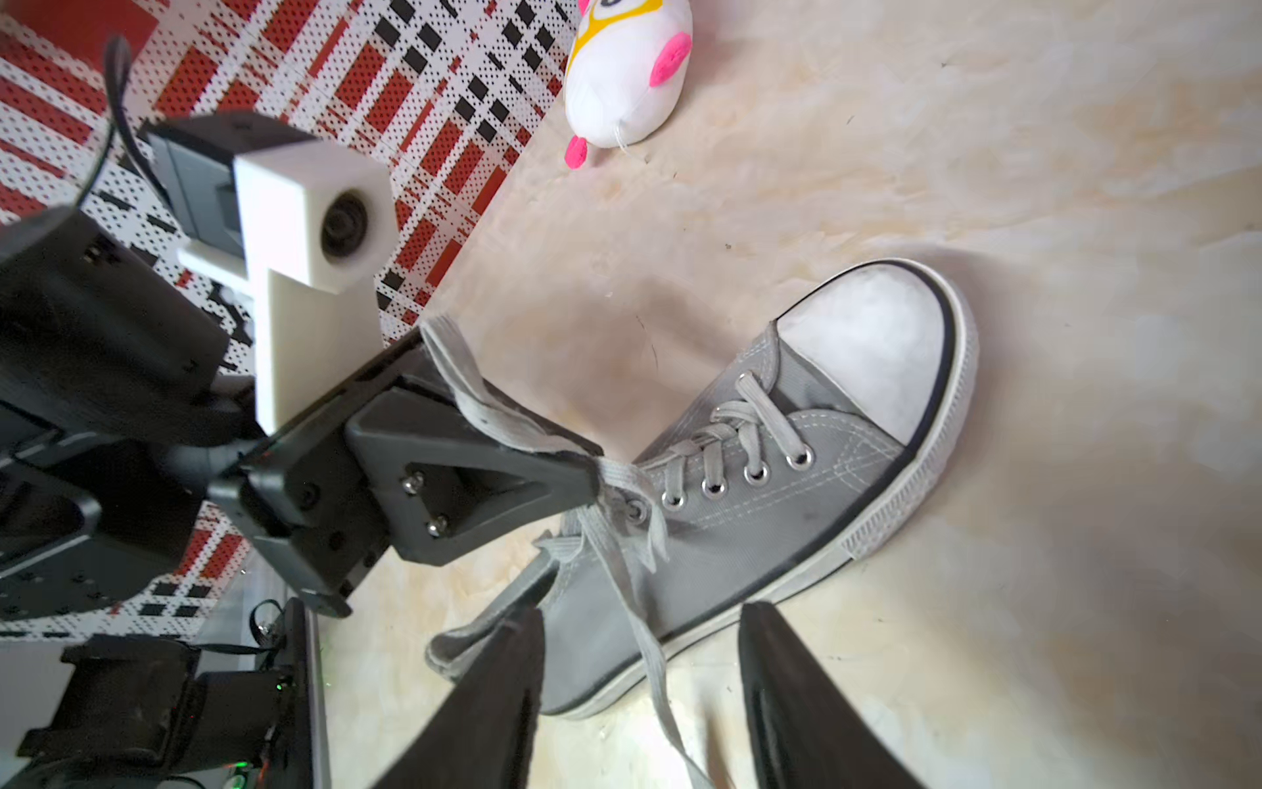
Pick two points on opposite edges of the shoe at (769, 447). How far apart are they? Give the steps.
True size: about 22.8 cm
Edges: (567, 715), (911, 261)
Size in pixels = sqrt((911 - 567)^2 + (715 - 261)^2) = 570 px
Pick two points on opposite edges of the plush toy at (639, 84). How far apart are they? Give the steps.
True size: about 9.5 cm
Edges: (565, 84), (682, 84)
Size in pixels = 682 - 565 = 117 px
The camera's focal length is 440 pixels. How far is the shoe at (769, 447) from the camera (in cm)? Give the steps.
Depth = focal length * true size / size in pixels = 440 * 22.8 / 570 = 17.6 cm
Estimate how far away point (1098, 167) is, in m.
0.175
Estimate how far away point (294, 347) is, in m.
0.140
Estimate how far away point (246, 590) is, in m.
0.558
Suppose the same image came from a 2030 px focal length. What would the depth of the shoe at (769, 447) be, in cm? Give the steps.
Depth = focal length * true size / size in pixels = 2030 * 22.8 / 570 = 81.2 cm
